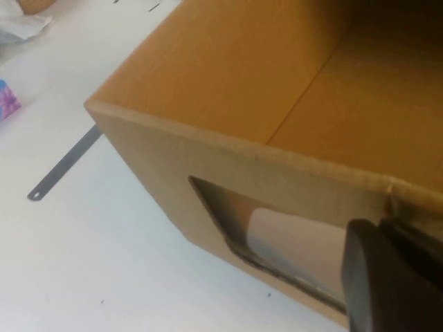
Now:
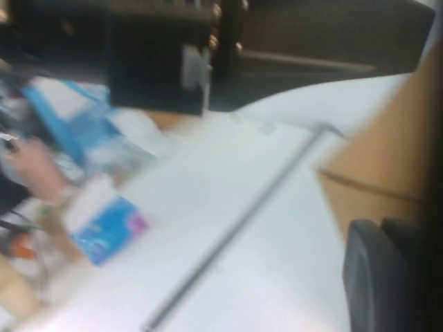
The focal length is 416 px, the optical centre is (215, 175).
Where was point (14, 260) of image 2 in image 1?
out of view
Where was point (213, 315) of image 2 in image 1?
[114, 175]
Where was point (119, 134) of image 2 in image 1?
out of view
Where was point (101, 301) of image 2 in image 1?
out of view
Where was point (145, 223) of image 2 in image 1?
[18, 104]
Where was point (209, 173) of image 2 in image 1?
[90, 53]
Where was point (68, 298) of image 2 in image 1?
out of view
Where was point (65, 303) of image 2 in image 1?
out of view
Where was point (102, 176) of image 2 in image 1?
out of view
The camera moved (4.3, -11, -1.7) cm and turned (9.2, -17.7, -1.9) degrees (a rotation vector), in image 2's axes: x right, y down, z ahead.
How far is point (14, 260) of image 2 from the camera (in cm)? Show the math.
Match in image 1: out of view, so can't triangulate
Depth by eye: about 102.1 cm
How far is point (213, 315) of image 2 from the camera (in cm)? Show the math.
Match in image 1: (114, 175)
Lens distortion: small
Corrected for the turn = (114, 175) rotated by (-9.2, 17.7, 1.9) degrees = (243, 241)
Parallax in y = 241 - 315 = -74 px
Pixels from centre = 241 - 175 = 66 px
Depth = (focal length * move down - pixels from centre * move ahead) / parallax = (416 * (-11) - 66 * (-1.7)) / (-74) = (-4576 - (-112.2)) / (-74) = -4463.8 / (-74) = 60.3 cm
